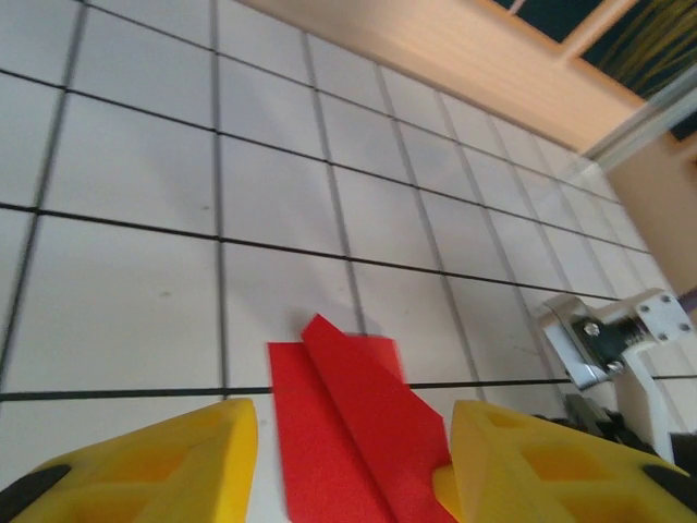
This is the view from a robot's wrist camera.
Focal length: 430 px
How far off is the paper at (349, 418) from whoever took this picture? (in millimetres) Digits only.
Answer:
251
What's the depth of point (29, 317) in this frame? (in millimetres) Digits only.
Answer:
204
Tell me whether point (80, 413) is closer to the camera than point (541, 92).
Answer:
Yes.
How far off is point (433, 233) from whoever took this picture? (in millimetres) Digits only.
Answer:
409
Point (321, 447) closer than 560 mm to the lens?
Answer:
Yes.
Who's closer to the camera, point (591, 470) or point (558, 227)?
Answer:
point (591, 470)
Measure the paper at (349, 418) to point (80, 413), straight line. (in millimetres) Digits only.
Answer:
137
